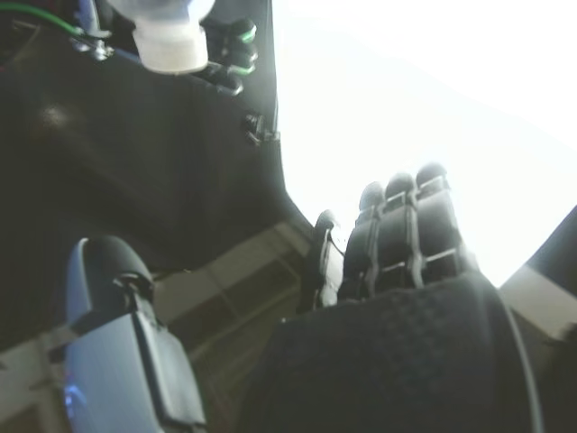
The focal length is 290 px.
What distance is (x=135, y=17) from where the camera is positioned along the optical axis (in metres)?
0.14

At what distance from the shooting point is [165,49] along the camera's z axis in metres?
0.15
